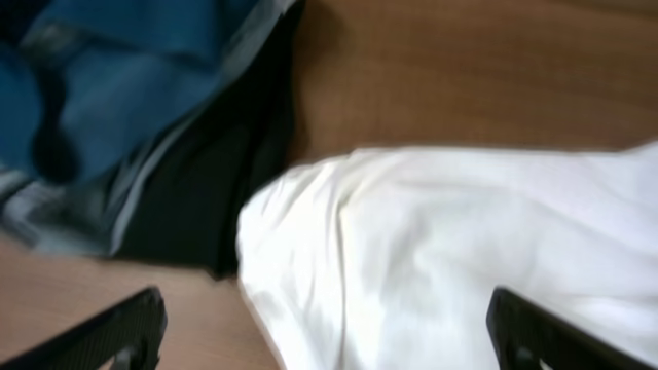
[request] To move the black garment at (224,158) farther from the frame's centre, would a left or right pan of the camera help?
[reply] Right.
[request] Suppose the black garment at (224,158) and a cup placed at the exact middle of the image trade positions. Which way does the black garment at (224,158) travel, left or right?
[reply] Right.
